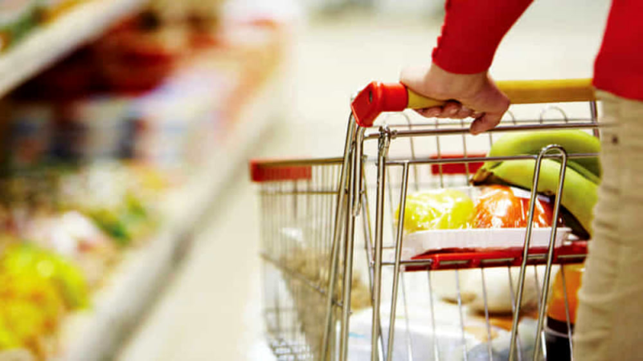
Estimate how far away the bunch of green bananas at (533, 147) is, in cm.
211.5
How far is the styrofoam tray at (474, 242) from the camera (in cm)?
201.0
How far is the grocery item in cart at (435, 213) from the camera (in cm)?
205.0
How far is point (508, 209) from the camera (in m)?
2.053
